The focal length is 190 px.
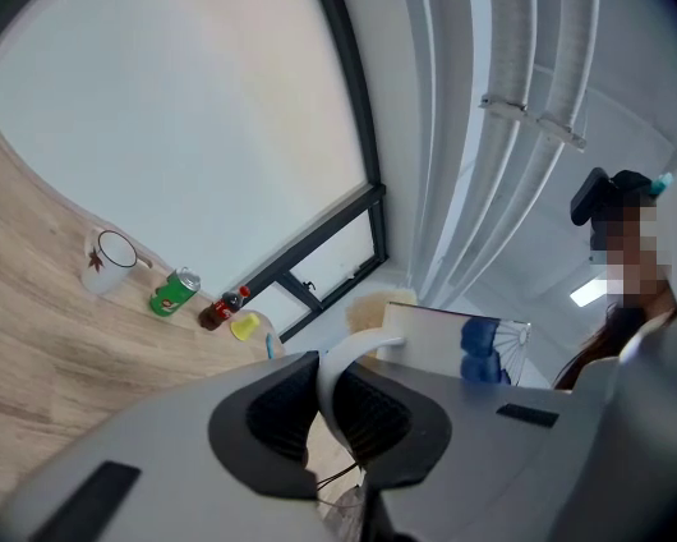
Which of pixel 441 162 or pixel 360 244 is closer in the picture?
pixel 441 162

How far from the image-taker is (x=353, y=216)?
1.195 metres

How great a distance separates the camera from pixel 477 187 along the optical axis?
91.1 cm

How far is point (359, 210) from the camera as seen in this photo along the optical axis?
46.58 inches

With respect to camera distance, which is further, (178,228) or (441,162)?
(441,162)

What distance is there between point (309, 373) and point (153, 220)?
2.887 feet

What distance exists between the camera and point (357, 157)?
38.73 inches

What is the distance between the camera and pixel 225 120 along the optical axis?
1.655ft

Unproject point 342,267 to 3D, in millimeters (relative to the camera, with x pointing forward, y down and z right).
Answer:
(1594, -25, 37)

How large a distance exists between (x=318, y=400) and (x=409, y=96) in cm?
95.3

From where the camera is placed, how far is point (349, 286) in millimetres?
1756

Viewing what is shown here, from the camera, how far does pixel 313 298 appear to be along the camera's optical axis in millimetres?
1598

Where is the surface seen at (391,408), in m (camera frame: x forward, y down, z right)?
(0.069, 0.055, 0.022)

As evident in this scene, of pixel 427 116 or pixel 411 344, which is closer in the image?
pixel 411 344

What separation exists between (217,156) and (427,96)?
33.42 inches

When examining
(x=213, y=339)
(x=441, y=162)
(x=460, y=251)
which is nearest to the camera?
(x=213, y=339)

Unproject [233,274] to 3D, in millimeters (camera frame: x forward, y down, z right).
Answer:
(1001, 24, -594)

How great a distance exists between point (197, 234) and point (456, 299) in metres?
2.337

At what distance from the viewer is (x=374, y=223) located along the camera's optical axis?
4.593 feet

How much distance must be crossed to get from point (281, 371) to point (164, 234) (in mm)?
899

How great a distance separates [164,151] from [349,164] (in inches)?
34.50

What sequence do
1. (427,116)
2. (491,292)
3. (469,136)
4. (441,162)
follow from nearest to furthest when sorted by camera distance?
(427,116) < (469,136) < (441,162) < (491,292)

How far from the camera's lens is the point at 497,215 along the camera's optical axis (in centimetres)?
109.7
